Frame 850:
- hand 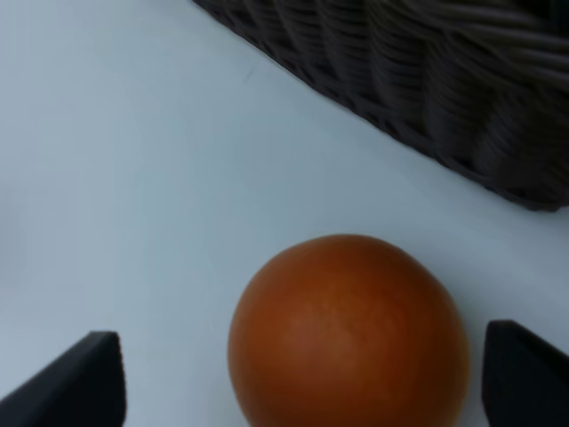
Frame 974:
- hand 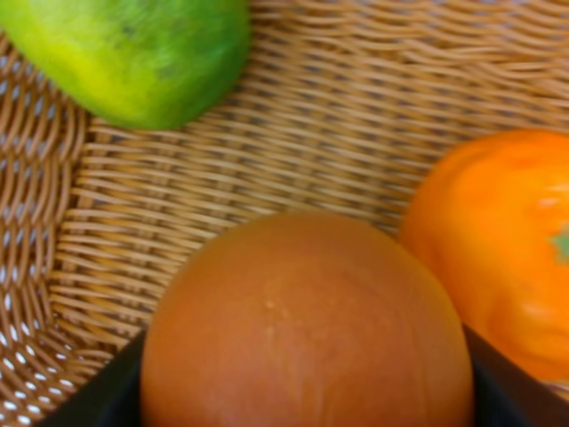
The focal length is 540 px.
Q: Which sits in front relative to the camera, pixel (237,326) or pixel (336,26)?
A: pixel (237,326)
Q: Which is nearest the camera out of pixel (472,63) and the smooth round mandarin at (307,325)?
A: smooth round mandarin at (307,325)
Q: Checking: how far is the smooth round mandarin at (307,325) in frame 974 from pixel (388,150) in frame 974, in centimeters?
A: 12
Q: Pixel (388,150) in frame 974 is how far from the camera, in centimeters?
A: 19
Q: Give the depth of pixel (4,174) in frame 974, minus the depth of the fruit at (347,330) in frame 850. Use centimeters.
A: 4
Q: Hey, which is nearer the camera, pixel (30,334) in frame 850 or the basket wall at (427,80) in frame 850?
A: basket wall at (427,80) in frame 850
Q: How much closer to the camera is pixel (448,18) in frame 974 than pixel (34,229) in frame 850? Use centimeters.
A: 4
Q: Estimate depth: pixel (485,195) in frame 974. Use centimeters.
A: 14
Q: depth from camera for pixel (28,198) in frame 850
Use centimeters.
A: 22
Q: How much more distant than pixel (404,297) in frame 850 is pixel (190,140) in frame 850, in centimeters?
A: 9
